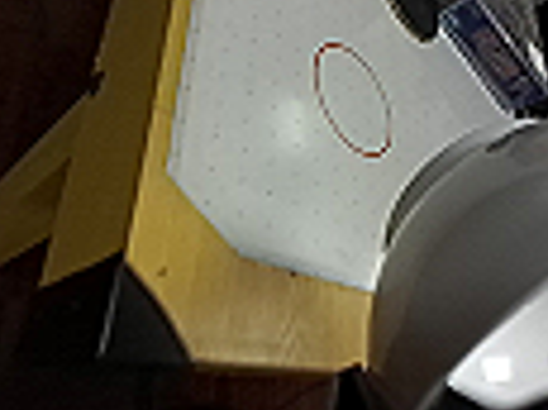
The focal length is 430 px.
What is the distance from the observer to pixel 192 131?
0.29m

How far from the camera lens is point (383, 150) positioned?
0.46 metres

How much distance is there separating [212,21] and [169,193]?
0.517ft

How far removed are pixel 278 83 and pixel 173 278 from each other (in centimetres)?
20.2

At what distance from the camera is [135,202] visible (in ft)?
0.78

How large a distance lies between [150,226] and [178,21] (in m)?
0.14

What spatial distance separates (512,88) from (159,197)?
0.75 meters

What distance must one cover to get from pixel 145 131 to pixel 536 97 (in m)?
0.77

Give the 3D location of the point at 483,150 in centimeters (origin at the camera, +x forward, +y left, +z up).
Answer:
(13.3, -6.7, 1.7)

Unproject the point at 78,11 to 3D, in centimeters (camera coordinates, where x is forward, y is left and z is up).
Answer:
(114.3, 49.5, 49.4)

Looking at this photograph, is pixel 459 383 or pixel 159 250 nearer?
pixel 459 383

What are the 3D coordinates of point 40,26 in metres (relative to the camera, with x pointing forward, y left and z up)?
(1.070, 0.551, 0.425)

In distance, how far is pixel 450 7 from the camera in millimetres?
660

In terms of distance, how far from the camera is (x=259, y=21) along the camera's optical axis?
1.223 ft

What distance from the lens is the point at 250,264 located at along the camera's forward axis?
27.2 centimetres

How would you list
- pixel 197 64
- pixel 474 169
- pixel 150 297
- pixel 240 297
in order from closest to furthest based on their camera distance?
pixel 474 169 < pixel 150 297 < pixel 240 297 < pixel 197 64

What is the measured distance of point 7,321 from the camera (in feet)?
2.86

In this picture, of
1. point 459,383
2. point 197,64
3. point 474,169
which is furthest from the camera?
point 197,64

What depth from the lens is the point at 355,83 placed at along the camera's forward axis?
0.45 m

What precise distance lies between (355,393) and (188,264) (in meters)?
0.15

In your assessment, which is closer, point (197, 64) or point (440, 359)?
point (440, 359)

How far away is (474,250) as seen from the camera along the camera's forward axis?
3.76 inches

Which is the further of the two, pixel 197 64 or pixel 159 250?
pixel 197 64
